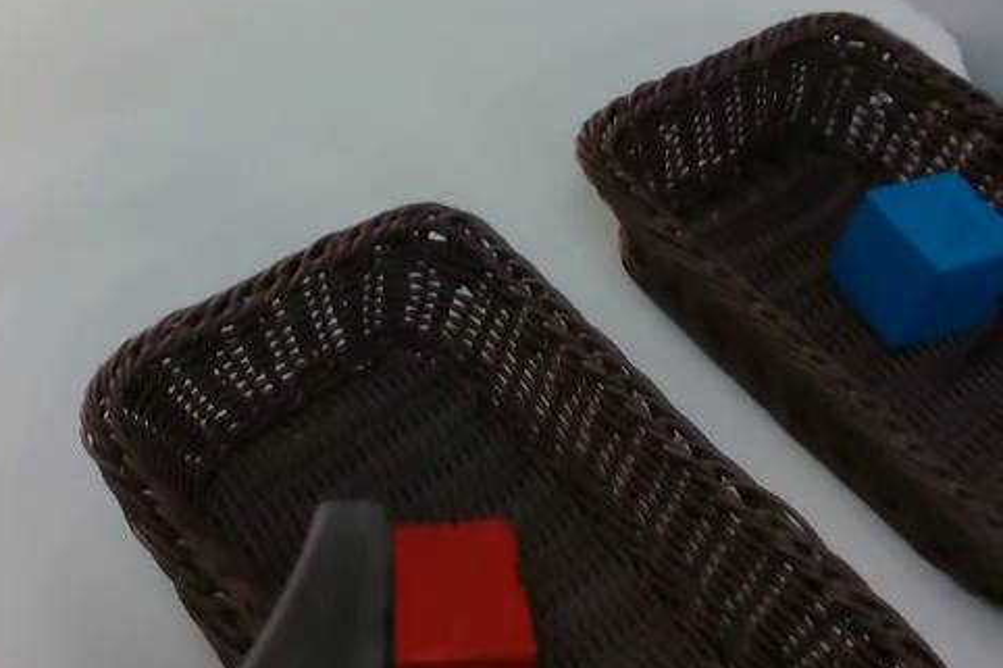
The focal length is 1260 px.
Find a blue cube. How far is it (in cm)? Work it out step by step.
Position in the image: (916, 259)
Opposite edges: (903, 184), (936, 337)
Size in the image = √((936 - 903)² + (337 - 184)²) = 157 px
True size ≈ 6.8 cm
Distance from the camera = focal length × true size / size in the image = 1260 × 6.8 / 157 = 54.6 cm
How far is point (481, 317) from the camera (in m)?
0.545
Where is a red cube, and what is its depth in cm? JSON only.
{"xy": [465, 639], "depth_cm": 42.0}
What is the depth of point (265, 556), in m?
0.492
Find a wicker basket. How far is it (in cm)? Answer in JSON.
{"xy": [400, 365], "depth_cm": 55.4}
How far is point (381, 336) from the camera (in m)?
0.560
